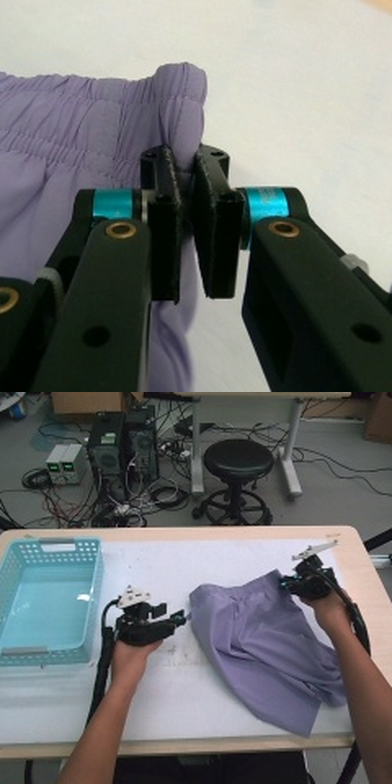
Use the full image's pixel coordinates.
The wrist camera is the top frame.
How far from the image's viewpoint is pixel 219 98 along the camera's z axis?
18.7cm

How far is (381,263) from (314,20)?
147 mm

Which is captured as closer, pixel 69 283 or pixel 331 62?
pixel 69 283

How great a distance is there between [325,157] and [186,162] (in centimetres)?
9.6

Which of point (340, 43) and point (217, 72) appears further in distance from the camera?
point (340, 43)

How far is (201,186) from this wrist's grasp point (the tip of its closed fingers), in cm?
1.8

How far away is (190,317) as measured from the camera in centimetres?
14.1

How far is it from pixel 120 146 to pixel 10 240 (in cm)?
5.7

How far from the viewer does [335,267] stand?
6.7 cm

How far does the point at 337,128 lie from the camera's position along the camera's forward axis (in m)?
0.19

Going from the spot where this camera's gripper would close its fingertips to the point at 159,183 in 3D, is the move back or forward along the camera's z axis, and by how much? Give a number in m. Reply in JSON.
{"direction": "back", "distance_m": 0.019}

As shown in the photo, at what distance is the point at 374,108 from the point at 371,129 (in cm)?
1.5

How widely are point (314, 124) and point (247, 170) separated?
0.154 ft

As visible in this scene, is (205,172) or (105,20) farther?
(105,20)

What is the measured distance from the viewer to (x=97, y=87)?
0.514 ft

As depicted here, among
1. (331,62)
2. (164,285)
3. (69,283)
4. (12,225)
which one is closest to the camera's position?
(69,283)

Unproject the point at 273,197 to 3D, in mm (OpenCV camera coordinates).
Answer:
(19, 0, 90)

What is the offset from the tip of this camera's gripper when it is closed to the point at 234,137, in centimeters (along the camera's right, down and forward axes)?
(2.3, -3.5, 6.6)

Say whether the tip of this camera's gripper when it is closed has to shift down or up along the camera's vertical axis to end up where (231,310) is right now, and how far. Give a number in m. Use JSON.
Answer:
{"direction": "down", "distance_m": 0.040}

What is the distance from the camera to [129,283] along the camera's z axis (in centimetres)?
5.9

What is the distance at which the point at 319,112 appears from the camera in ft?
0.64

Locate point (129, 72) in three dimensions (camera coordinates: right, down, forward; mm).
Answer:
(-35, -65, 185)

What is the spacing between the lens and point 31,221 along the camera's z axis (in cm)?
13.2

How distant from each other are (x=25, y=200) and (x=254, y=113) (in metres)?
0.12

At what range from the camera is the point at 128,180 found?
14.2 centimetres

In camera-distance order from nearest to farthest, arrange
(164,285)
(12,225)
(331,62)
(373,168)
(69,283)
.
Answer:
(69,283) < (164,285) < (12,225) < (373,168) < (331,62)

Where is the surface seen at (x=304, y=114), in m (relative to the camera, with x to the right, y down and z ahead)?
(0.055, -0.042, 0.191)
